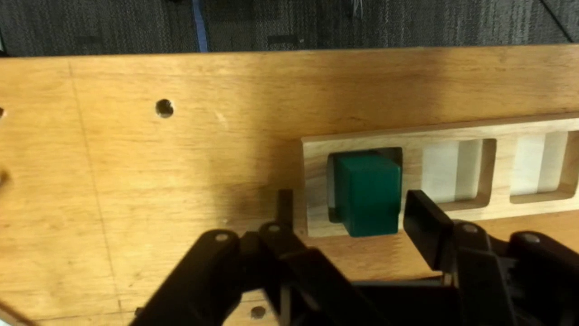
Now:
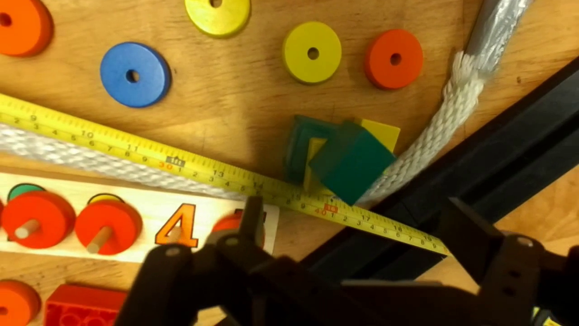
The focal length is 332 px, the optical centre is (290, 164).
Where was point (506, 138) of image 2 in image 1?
out of view
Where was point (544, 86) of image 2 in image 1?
out of view
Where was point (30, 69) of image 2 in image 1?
out of view
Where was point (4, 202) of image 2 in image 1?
out of view
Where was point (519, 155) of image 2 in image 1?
out of view
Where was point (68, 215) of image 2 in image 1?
out of view
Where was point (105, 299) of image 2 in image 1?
out of view
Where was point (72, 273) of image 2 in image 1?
out of view
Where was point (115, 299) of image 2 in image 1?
out of view
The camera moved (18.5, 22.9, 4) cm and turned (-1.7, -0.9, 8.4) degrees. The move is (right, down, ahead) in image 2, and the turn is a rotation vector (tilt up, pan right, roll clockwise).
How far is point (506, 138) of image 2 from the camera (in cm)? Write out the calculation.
In image 1: out of view, so can't triangulate
Depth: about 22.9 cm
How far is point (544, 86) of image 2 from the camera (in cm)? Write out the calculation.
In image 1: out of view, so can't triangulate
Depth: about 23.0 cm
